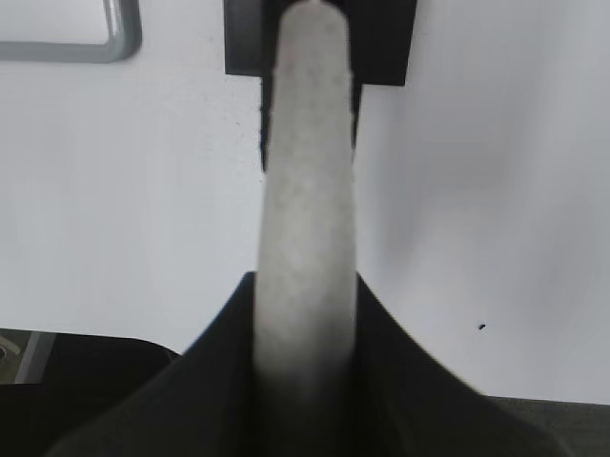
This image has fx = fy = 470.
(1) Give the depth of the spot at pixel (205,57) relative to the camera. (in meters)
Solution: 0.204
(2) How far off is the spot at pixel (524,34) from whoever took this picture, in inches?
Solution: 7.8
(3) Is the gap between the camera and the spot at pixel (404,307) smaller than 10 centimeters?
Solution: nope
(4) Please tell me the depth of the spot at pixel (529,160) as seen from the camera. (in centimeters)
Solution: 22.3
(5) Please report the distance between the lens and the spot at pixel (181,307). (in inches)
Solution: 10.7
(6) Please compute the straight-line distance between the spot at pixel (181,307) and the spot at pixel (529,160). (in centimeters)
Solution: 20.1
